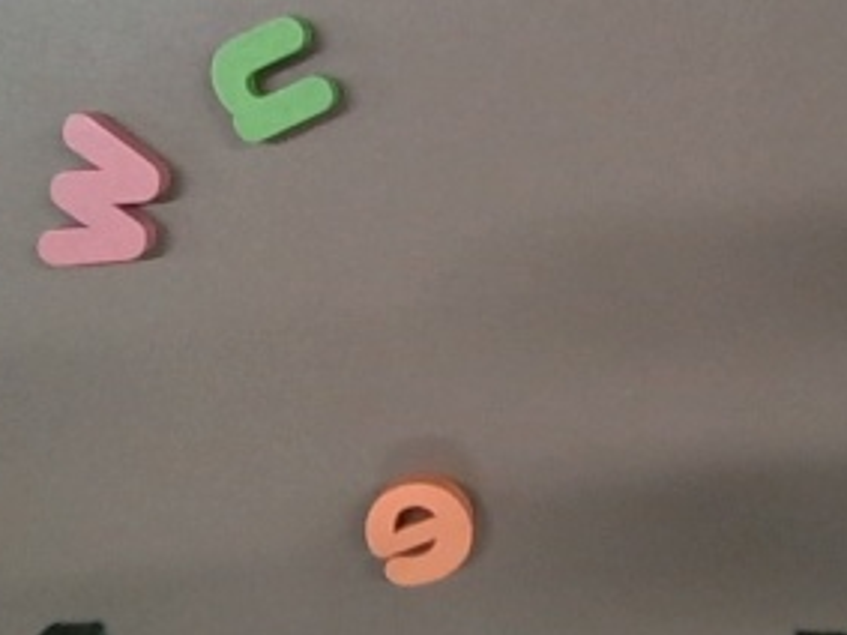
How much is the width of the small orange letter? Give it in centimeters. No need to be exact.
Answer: 3 cm.
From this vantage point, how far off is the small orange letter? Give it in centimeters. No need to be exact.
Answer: 28 cm.
